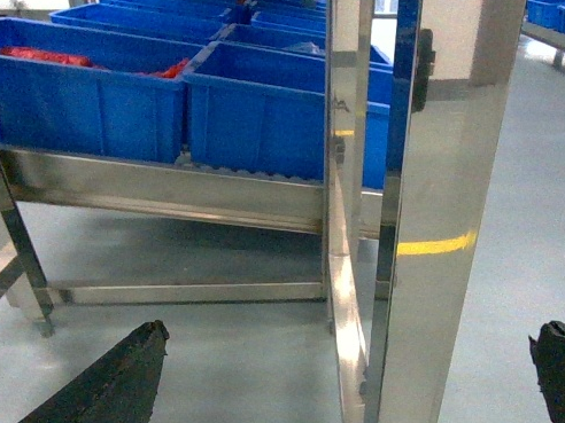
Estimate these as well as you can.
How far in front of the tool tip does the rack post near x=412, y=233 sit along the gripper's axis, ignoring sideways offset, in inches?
~4.2 inches.
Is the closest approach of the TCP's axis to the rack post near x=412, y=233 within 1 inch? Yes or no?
No.
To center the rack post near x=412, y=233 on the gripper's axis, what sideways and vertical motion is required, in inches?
Right 1.5 inches; down 1.4 inches.
